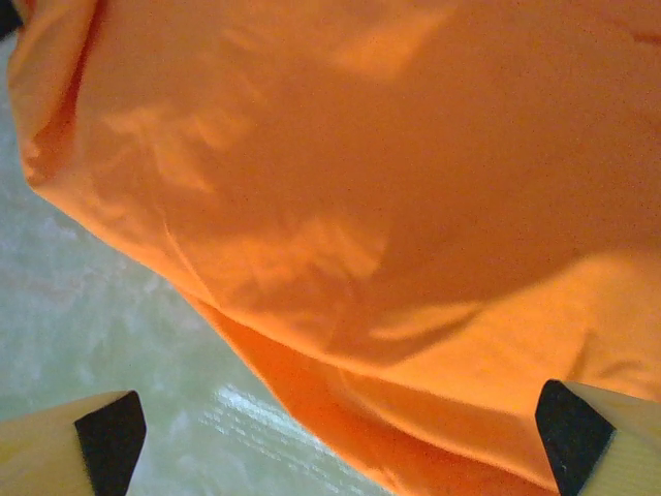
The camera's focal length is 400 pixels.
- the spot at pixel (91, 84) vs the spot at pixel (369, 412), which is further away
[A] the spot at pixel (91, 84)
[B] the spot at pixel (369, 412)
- A
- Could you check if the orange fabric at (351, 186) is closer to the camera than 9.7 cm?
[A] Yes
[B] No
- B
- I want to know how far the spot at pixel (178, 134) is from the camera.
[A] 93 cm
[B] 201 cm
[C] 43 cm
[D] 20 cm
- D
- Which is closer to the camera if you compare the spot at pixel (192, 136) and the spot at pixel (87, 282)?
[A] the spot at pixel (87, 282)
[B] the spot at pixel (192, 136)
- B
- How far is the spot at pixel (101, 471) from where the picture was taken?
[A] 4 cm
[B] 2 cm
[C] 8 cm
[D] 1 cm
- C
